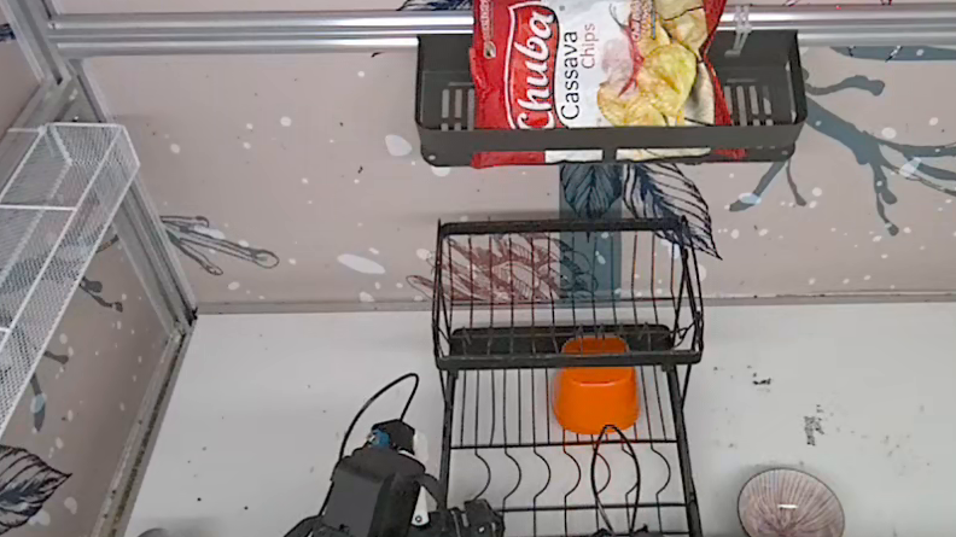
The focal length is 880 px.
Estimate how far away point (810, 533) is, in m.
0.97
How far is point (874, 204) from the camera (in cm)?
116.7
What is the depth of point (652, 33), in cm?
86.5
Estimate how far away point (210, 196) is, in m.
1.14
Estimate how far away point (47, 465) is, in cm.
97.6
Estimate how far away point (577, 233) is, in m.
1.20
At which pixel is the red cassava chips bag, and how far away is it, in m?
(561, 76), 0.888 m
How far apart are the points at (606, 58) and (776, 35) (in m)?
0.19
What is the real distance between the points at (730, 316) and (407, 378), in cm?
68.1
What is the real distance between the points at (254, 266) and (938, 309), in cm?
95.7
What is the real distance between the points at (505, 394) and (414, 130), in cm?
35.3
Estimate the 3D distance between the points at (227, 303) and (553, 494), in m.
0.59
